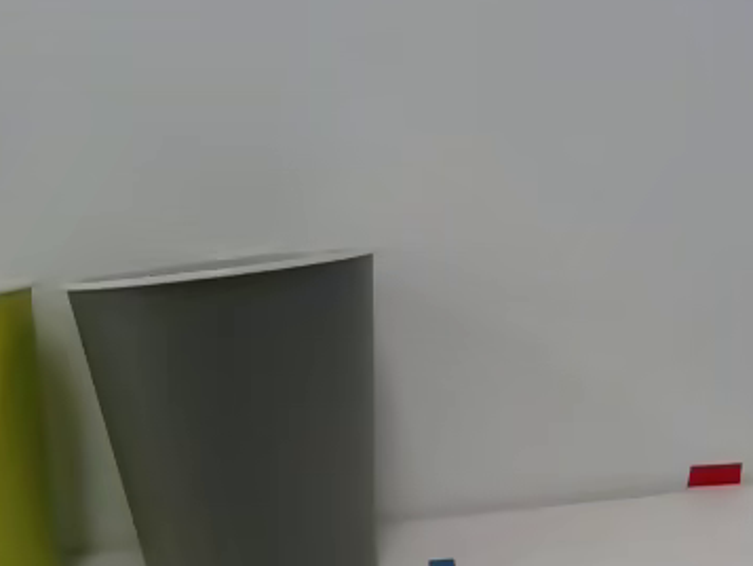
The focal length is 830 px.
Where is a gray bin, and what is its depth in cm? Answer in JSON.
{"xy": [243, 436], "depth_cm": 48.5}
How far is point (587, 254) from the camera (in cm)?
64.7
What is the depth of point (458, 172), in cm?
62.8
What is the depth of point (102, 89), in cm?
60.7
